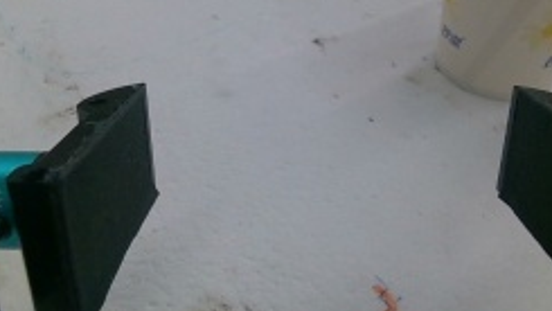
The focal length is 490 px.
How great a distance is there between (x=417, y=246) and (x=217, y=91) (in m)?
0.106

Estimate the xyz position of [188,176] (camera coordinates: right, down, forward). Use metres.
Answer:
(-0.031, 0.007, 0.174)

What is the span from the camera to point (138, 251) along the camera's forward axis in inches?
5.95

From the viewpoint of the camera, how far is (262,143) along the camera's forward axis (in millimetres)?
187

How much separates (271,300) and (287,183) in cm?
4.5

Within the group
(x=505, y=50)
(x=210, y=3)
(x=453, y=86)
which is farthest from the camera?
(x=210, y=3)

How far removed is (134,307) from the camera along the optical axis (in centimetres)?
13.8

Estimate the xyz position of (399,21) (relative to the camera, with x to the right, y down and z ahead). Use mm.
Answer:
(68, -73, 260)

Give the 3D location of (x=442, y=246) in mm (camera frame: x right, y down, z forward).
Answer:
(52, 28, 154)

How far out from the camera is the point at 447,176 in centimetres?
17.6

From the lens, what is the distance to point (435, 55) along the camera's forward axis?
0.227m

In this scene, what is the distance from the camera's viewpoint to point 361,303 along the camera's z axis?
0.140 metres

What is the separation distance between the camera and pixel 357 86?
214mm

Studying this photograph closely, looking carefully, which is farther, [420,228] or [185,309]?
[420,228]

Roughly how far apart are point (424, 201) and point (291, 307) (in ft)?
0.197

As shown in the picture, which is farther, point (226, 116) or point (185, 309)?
point (226, 116)

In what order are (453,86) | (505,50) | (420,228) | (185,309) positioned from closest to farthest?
(185,309) < (420,228) < (505,50) < (453,86)

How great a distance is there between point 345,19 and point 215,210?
14.6 cm

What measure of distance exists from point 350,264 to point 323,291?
1.3cm

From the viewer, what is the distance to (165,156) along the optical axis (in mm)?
181

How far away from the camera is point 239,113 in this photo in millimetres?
200

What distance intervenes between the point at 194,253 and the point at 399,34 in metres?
0.162
